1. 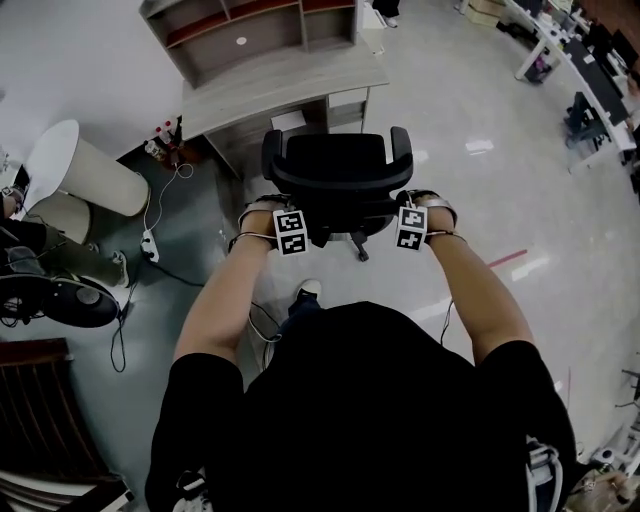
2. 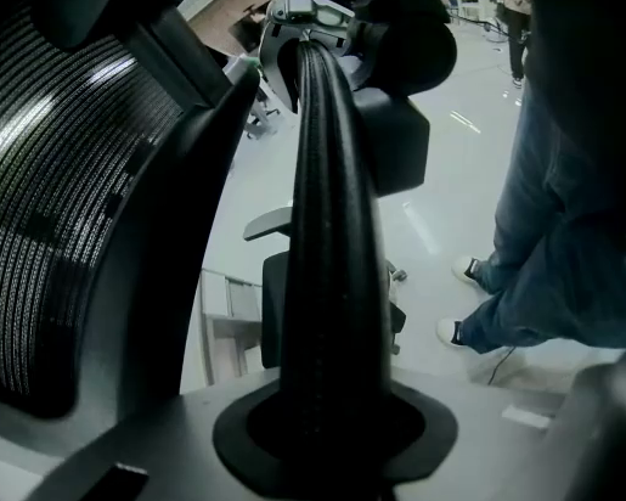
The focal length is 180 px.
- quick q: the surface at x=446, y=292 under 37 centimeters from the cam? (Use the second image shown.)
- no
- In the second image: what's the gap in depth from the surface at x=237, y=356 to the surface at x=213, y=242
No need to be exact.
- 117 centimeters
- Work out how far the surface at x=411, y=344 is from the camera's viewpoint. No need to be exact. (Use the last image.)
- 82 centimeters
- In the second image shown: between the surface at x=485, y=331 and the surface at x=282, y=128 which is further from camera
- the surface at x=282, y=128
